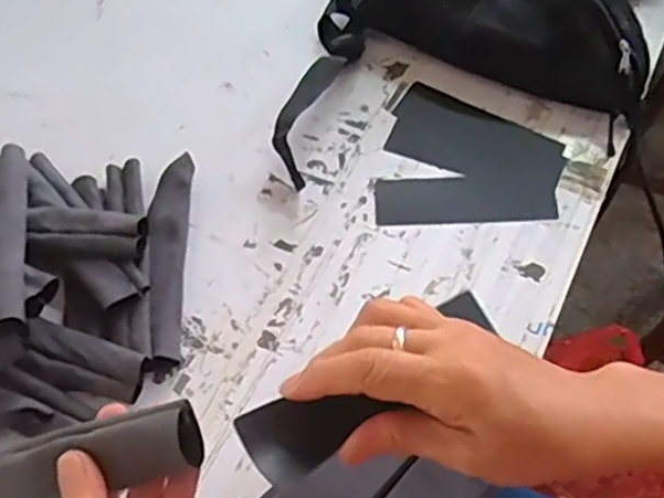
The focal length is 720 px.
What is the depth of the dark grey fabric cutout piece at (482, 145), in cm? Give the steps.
Opposite edges: (383, 146), (564, 146)
Physical span ≈ 15.4 cm
Apparent span = 564 - 383 = 181 px
Depth = focal length × physical span / apparent span = 720 × 15.4 / 181 = 61.3 cm
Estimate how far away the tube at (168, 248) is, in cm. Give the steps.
Opposite edges: (173, 160), (158, 370)
Physical span ≈ 16.8 cm
Apparent span = √((173 - 158)² + (370 - 160)²) = 211 px
Depth = focal length × physical span / apparent span = 720 × 16.8 / 211 = 57.3 cm
